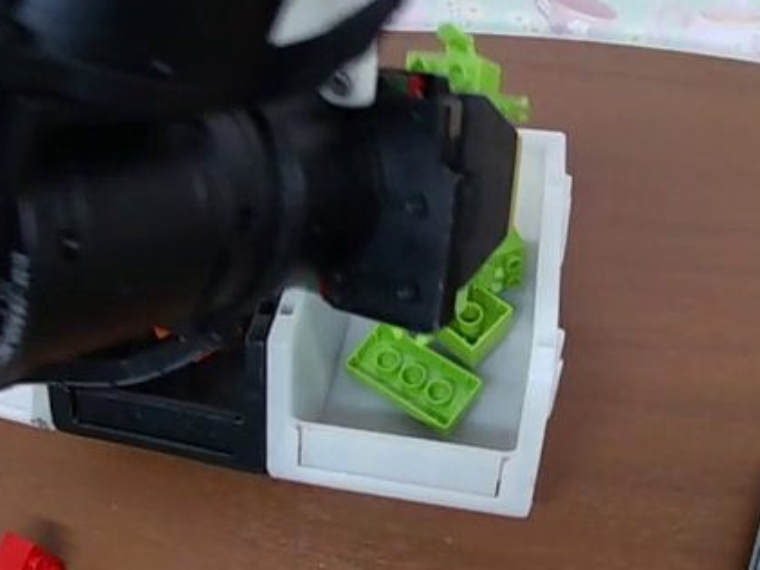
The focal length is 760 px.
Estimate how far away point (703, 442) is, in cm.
32.9
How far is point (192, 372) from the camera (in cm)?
41.5
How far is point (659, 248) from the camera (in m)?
0.40
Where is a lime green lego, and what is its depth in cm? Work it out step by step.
Position in the image: (426, 385)
Edges: (396, 405), (429, 349)
Apparent span = √((429 − 396)² + (405 − 349)²) = 65 px
Actual span ≈ 3.3 cm
Distance from the camera = focal length × actual span / apparent span = 760 × 3.3 / 65 = 38.6 cm
